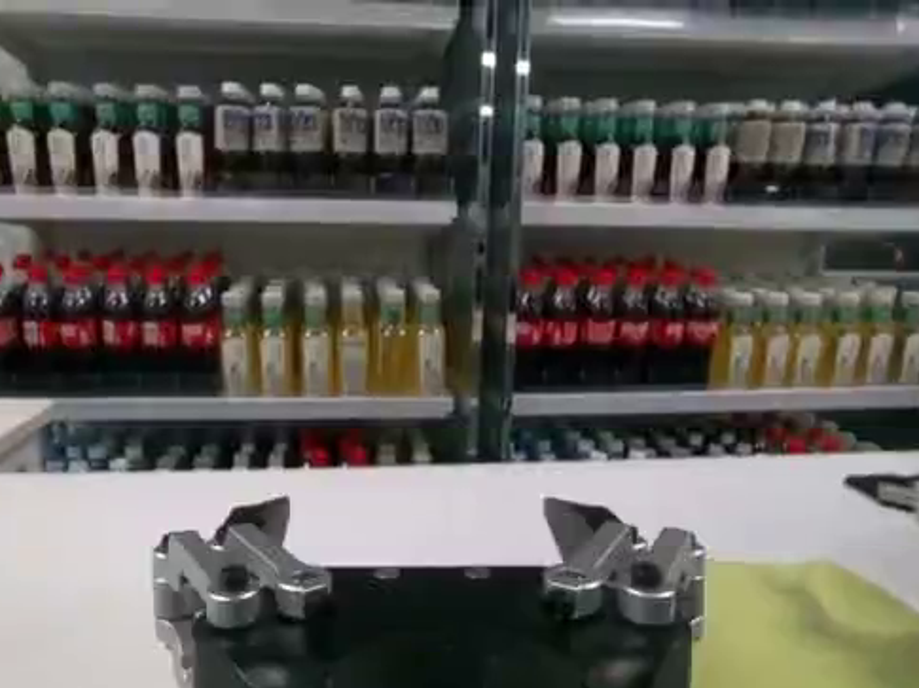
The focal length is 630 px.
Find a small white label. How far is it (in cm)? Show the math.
Location: (63, 154)
Edges: (60, 129), (64, 189)
Apparent span = sqrt((64 - 60)^2 + (189 - 129)^2) = 60 px
True span ≈ 10.4 cm
Distance from the camera = focal length * true span / apparent span = 630 * 10.4 / 60 = 109.2 cm
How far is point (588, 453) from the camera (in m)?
1.274
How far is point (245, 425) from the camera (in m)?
1.393
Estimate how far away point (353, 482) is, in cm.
62.9
